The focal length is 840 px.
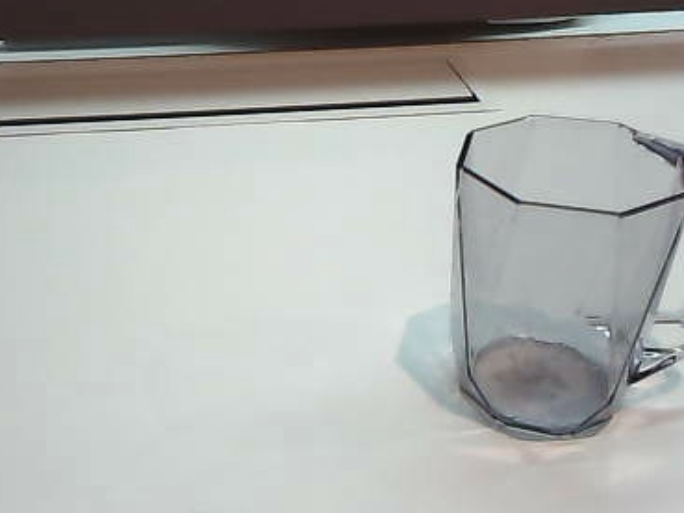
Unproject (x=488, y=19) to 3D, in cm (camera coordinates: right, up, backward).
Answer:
(12.6, 20.5, -72.6)

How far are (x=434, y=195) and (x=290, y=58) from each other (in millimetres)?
272

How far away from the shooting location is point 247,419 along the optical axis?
33.9 centimetres

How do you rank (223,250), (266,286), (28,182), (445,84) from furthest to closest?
(445,84) > (28,182) > (223,250) > (266,286)

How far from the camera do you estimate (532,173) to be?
341 mm

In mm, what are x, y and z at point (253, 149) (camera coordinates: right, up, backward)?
(-60, 72, -558)

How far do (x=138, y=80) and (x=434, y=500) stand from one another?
0.471m

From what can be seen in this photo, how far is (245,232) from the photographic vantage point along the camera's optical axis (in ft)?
1.521

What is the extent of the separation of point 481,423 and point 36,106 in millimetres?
438

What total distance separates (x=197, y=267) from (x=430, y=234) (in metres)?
0.129

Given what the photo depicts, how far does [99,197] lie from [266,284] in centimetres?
14.1

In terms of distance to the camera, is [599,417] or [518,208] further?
[599,417]

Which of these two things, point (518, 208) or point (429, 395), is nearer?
point (518, 208)

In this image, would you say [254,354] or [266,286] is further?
[266,286]

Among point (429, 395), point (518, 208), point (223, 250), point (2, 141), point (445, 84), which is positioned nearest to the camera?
point (518, 208)

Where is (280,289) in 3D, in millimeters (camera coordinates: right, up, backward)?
(-30, -17, -416)

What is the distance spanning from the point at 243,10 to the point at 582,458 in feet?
1.605

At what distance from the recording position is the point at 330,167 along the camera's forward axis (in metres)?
0.534

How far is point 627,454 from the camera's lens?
327 millimetres

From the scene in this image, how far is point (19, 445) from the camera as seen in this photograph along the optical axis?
324mm

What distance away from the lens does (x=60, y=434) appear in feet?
1.081

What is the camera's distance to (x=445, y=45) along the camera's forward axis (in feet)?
2.443

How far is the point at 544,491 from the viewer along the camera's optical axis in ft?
1.018
